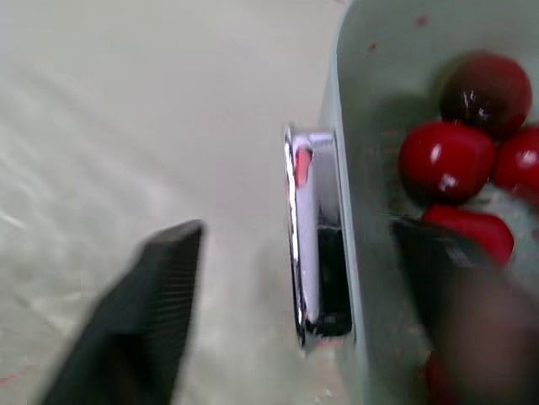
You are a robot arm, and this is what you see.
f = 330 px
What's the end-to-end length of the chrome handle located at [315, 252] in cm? 5 cm
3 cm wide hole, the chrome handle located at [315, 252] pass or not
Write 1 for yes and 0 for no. 1
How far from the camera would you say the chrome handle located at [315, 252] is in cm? 8 cm
